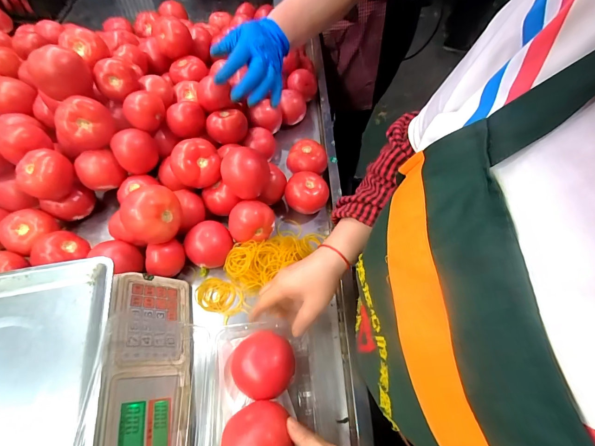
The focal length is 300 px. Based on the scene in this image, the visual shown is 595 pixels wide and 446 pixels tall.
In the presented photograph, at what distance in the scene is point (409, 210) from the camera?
0.241 metres

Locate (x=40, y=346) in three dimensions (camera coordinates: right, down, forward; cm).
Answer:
(-30.0, 14.4, 34.7)

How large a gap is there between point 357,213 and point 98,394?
0.352m

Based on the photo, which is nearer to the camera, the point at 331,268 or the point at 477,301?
the point at 477,301

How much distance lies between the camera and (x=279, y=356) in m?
0.380

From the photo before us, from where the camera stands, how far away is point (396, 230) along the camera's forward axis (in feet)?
0.812

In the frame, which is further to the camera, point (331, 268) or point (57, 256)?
point (57, 256)

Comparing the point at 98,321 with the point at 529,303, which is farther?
the point at 98,321

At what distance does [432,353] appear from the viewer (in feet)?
0.692

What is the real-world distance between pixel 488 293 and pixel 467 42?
2.743 meters

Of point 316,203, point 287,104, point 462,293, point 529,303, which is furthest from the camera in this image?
point 287,104

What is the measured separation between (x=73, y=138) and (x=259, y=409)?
0.472 meters

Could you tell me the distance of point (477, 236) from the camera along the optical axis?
206mm

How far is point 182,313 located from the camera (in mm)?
441

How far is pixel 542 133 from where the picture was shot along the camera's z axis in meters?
0.186

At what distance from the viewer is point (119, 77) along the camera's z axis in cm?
49.6

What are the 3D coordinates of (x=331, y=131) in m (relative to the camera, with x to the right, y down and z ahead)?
(0.071, -0.194, 0.647)

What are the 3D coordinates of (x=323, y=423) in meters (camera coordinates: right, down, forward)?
(0.034, 0.261, 0.391)

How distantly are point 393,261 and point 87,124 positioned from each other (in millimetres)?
488

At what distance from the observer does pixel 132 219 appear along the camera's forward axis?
40.7cm

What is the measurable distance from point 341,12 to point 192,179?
374 millimetres

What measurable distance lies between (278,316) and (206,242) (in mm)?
165

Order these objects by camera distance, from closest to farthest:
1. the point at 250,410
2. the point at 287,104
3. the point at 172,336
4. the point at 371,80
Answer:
the point at 250,410 → the point at 172,336 → the point at 287,104 → the point at 371,80
